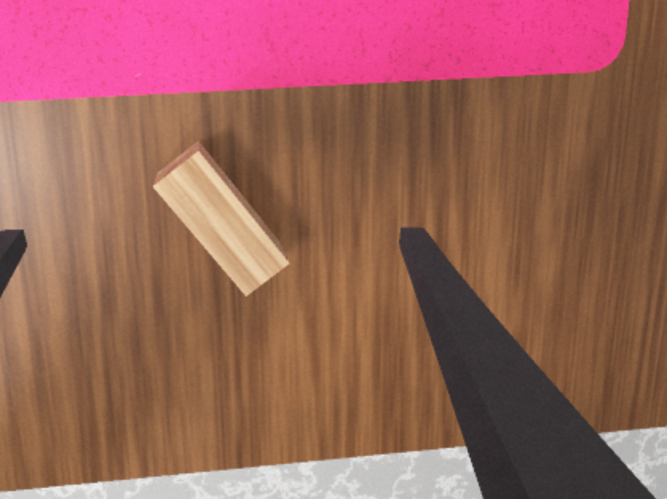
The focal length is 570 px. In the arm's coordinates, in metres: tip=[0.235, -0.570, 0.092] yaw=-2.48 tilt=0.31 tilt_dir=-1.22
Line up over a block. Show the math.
Block: at (221, 219)
Going straight down, the gripper lands at: (205, 148)
Gap right in the image ≈ 0.005 m
Gap up in the image ≈ -0.026 m
Image right, in the arm's axes = (cos(yaw), sin(yaw)) = (cos(-2.48), sin(-2.48)) = (-0.789, -0.614)
Image up, in the arm's axes = (-sin(yaw), cos(yaw)) = (0.614, -0.789)
Move = gap right * image right + gap up * image up = 0.005 * (-0.789, -0.614) + (-0.026) * (0.614, -0.789) = (-0.020, 0.017) m
Goal = tip + move = (0.235, -0.570) + (-0.020, 0.017) = (0.215, -0.553) m
Distance to move = sqrt((-0.020)^2 + 0.017^2) = 0.026 m
Lined up to begin with (within 0.02 m)? 0.026 >= 0.02, so no
